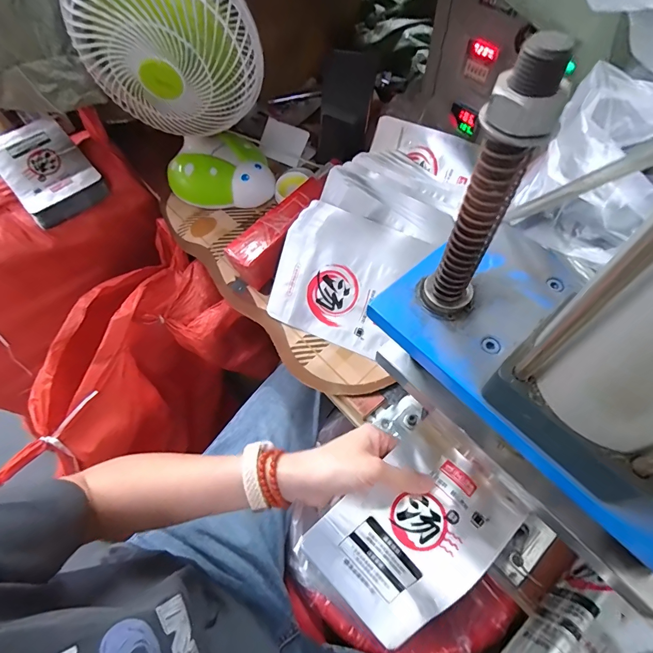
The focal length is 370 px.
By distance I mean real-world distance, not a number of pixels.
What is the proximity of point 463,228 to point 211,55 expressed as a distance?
39.1 cm

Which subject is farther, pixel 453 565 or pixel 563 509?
pixel 453 565

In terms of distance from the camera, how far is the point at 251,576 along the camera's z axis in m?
0.462

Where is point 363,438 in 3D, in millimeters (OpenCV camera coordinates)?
(34, 103, 343)

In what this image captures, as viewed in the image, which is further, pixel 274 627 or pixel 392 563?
pixel 274 627

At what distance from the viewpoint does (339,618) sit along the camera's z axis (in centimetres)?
48.3

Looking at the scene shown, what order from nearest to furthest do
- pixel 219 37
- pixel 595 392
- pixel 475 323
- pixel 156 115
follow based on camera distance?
pixel 595 392, pixel 475 323, pixel 219 37, pixel 156 115

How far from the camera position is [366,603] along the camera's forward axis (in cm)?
32.4

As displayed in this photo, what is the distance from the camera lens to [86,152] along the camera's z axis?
62.5 centimetres

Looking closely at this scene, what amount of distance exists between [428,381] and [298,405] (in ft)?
0.921

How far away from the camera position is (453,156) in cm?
48.9

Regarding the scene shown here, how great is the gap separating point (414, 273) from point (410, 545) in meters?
0.234

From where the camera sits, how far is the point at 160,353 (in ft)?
2.150

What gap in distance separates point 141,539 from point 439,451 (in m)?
0.396

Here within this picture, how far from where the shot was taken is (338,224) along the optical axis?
1.535 feet

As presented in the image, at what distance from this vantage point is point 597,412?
0.488 ft

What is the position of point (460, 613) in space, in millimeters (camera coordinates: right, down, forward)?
(181, 390, 505)

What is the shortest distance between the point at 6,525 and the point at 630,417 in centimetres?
36.7

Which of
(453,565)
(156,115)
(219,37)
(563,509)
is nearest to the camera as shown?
(563,509)

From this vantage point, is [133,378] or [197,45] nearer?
[197,45]

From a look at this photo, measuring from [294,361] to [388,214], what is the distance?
8.70 inches

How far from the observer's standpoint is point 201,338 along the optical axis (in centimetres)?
57.3

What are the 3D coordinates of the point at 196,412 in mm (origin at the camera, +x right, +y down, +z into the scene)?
(-264, 174, 754)
